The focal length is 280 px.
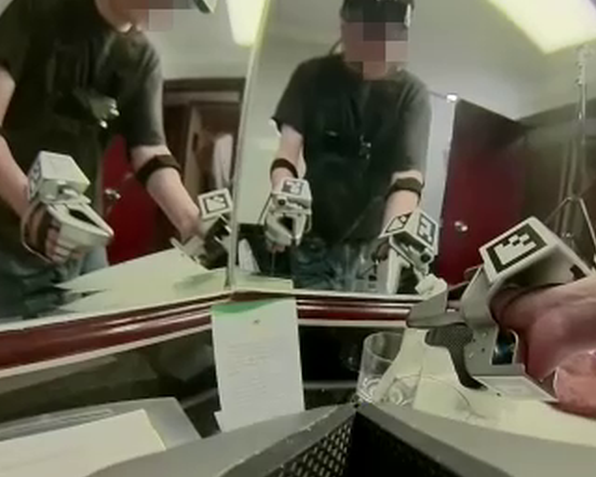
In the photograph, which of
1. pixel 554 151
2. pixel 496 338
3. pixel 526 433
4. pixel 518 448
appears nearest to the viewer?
pixel 518 448

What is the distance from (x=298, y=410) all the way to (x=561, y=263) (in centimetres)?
30.6

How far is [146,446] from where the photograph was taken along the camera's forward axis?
7.38 inches

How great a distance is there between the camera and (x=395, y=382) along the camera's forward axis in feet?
0.958

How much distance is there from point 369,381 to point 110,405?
275 millimetres

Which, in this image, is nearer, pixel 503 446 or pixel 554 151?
pixel 503 446

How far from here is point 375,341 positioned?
32.3 cm

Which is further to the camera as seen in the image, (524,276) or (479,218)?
(479,218)

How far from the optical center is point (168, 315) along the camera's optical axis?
11.16 inches

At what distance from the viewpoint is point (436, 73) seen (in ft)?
5.607

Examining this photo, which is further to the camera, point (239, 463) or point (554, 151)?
point (554, 151)

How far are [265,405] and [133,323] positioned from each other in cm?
15.8

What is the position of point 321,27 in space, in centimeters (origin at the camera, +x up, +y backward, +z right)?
(131.4, -153.9, 9.9)

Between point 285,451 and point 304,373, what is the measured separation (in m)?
0.327

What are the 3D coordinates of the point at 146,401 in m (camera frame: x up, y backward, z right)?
(-0.161, -0.250, -0.160)

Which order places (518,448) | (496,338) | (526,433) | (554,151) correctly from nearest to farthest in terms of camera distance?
(518,448), (496,338), (526,433), (554,151)

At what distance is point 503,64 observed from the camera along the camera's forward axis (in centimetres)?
141.8

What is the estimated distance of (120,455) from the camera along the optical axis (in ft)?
0.558

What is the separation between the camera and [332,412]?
95 mm

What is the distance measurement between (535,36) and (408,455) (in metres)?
1.351

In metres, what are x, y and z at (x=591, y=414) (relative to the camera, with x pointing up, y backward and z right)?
(-0.255, -0.225, 0.418)

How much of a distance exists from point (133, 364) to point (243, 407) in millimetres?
121

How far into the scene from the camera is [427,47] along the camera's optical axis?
1556mm
